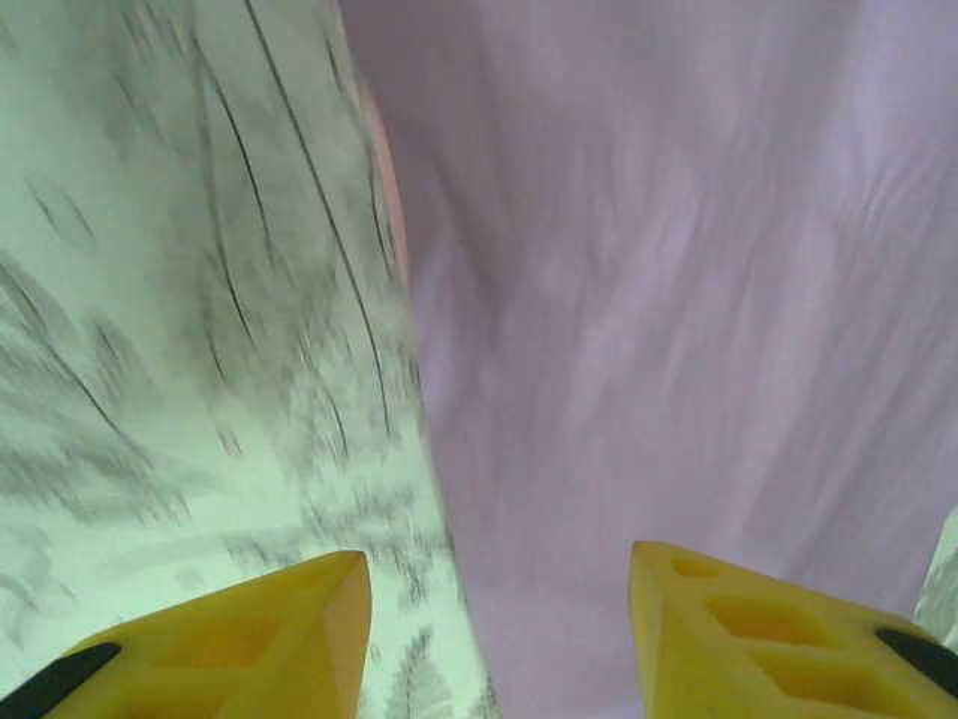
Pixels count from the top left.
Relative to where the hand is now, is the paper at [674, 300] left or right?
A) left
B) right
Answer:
B
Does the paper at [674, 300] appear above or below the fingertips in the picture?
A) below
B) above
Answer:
B
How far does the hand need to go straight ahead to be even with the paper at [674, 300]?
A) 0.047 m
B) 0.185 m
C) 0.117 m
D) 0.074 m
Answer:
D
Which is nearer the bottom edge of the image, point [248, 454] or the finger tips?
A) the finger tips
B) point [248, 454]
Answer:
A
